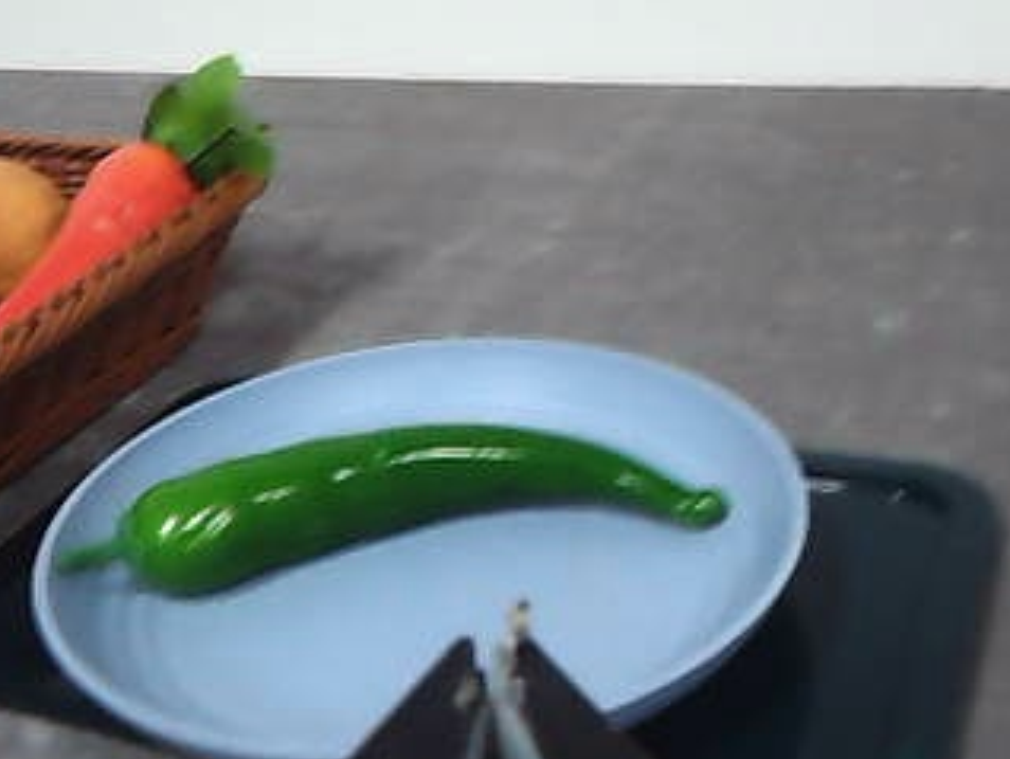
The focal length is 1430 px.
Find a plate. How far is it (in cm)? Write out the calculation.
Pixel: (265, 674)
Endpoints: (37, 617), (804, 483)
Span in the image = sqrt((804 - 37)^2 + (617 - 483)^2) = 779 px
Actual span: about 19.2 cm
Depth = focal length * actual span / span in the image = 1430 * 19.2 / 779 = 35.2 cm
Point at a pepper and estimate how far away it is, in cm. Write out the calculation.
Pixel: (246, 516)
Endpoints: (115, 534), (647, 463)
Span in the image = sqrt((647 - 115)^2 + (534 - 463)^2) = 537 px
Actual span: about 14.6 cm
Depth = focal length * actual span / span in the image = 1430 * 14.6 / 537 = 38.9 cm
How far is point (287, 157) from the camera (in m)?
0.731
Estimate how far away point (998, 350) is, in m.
0.483
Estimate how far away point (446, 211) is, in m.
0.644
